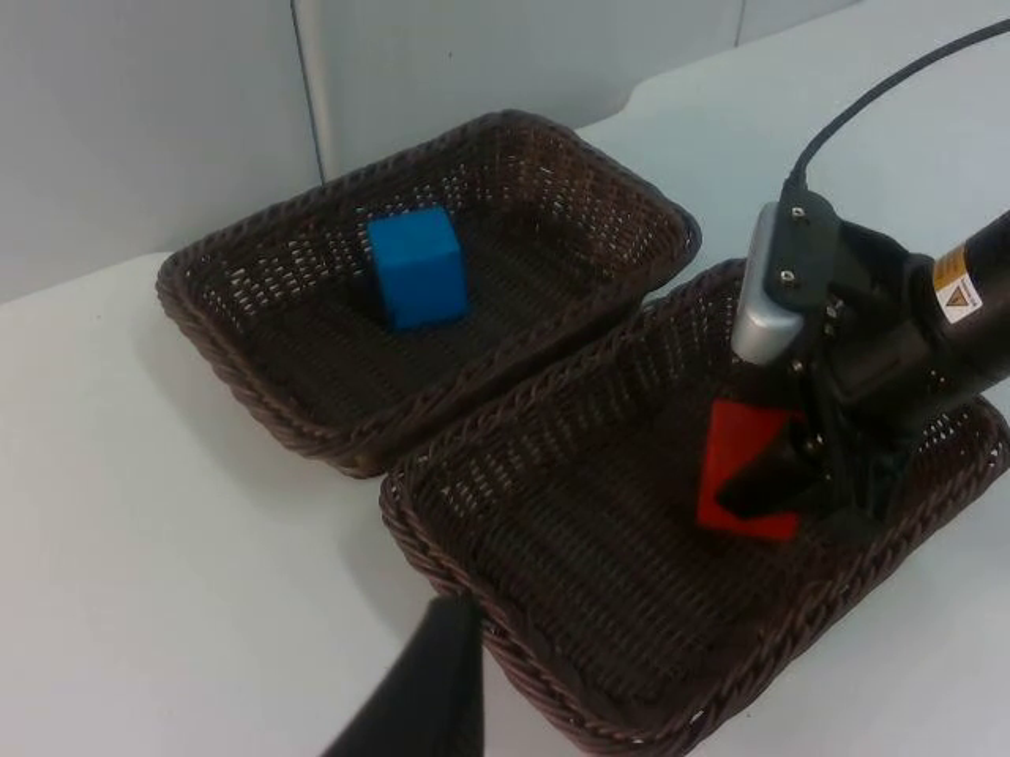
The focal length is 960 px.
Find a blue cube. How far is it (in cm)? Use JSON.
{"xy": [418, 267], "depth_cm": 57.1}
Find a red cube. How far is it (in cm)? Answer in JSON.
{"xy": [725, 447], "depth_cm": 49.1}
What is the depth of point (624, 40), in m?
0.78
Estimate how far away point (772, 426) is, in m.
0.50
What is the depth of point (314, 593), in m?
0.51
